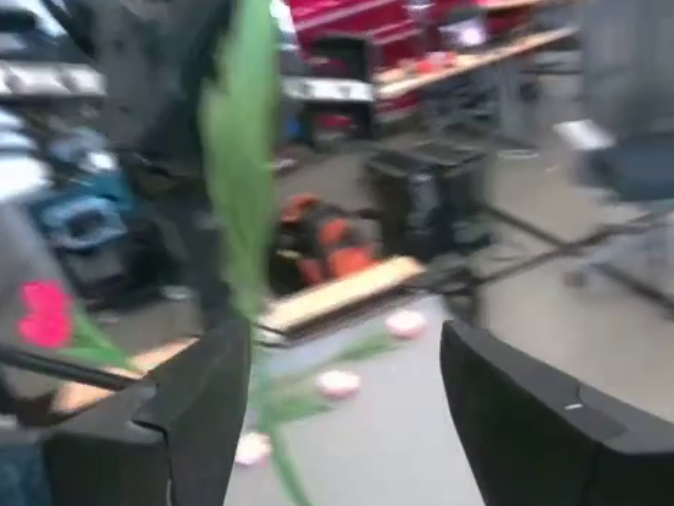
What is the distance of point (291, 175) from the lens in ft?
13.402

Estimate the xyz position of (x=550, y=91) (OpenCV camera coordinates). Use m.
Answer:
(1.906, -1.444, 4.294)

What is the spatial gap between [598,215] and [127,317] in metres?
2.710

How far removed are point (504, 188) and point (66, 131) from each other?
3.155 meters

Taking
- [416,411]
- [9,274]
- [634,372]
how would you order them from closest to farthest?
[416,411] → [634,372] → [9,274]

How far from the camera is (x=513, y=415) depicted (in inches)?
3.07

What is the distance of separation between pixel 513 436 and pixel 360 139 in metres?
0.185

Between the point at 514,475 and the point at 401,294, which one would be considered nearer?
the point at 514,475

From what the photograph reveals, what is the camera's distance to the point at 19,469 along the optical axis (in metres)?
0.033

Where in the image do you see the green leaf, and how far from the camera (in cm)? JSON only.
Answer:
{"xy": [244, 139], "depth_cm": 14.4}

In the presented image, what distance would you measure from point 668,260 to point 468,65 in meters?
1.715

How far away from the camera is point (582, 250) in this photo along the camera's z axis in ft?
7.556

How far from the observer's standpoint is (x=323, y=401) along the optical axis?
27.32 inches

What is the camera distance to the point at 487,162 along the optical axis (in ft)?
7.822

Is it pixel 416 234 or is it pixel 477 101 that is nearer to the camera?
pixel 416 234

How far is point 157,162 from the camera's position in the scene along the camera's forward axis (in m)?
0.192

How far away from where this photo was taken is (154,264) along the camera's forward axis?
2821 mm

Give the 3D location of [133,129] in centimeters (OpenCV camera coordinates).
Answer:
(-7.7, -4.7, 17.2)
